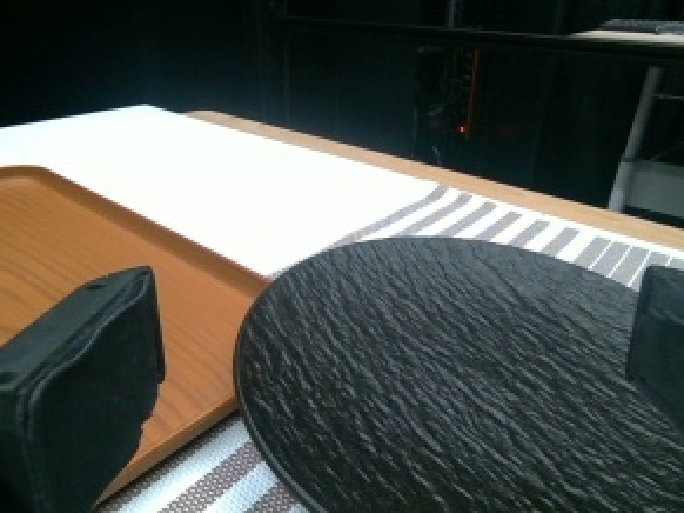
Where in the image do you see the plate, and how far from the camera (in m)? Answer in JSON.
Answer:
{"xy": [461, 370], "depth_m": 0.224}

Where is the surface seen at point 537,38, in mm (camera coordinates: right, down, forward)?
(399, -445, 1034)

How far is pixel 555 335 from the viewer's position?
24.9 cm

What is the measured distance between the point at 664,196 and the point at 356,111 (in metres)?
1.016

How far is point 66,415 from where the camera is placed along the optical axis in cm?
6.3

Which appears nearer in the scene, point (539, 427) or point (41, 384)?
point (41, 384)

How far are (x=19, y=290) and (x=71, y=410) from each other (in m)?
0.275

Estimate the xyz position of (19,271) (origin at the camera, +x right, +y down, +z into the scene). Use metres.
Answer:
(-0.196, 0.009, 0.312)

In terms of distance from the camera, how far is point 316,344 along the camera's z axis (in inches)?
8.87

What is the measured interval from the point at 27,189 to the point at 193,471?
34.9cm

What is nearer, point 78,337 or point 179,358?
point 78,337

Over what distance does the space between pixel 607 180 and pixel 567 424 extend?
170.0cm

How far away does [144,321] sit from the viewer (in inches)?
3.23

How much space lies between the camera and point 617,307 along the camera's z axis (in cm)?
26.4

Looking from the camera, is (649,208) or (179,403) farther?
(649,208)

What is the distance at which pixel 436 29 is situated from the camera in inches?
44.27

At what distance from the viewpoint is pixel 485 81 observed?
6.108ft

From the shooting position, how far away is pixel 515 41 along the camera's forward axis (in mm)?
1052
